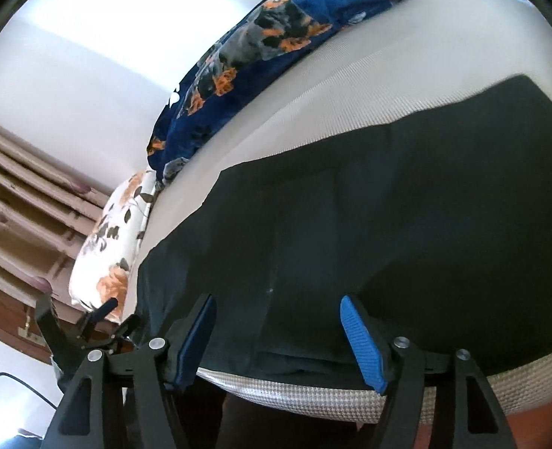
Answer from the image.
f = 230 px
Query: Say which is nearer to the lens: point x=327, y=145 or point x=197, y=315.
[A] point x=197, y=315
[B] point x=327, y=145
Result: [A] point x=197, y=315
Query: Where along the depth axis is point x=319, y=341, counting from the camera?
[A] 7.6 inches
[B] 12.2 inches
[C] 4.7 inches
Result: [C] 4.7 inches
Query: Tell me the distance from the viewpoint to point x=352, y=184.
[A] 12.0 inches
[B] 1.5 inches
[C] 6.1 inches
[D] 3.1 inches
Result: [C] 6.1 inches
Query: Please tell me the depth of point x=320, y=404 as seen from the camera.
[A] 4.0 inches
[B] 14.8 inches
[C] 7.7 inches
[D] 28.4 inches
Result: [A] 4.0 inches
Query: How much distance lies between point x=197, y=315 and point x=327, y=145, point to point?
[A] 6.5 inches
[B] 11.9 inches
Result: [A] 6.5 inches
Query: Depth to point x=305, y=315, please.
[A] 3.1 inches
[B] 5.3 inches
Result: [B] 5.3 inches
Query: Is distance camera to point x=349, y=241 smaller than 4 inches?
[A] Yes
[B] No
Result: [B] No
